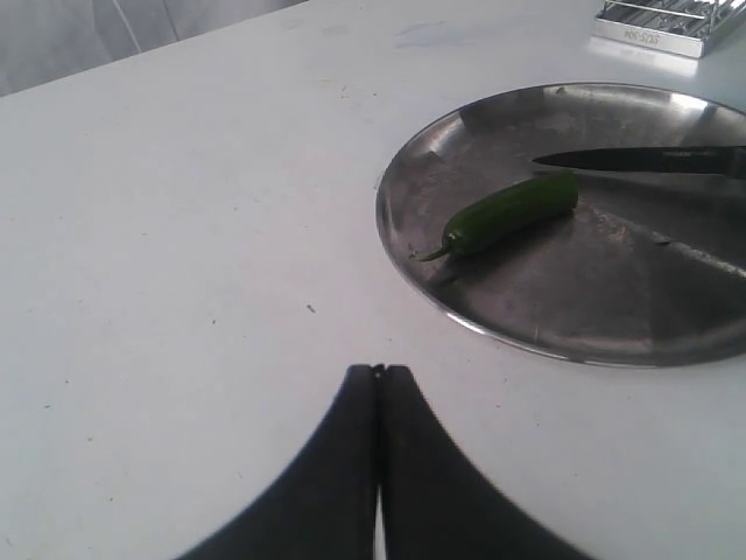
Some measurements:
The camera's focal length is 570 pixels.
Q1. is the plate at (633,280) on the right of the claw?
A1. Yes.

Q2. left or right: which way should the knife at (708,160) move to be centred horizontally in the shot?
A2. Left.

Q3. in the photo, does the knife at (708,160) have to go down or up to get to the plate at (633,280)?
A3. Down.

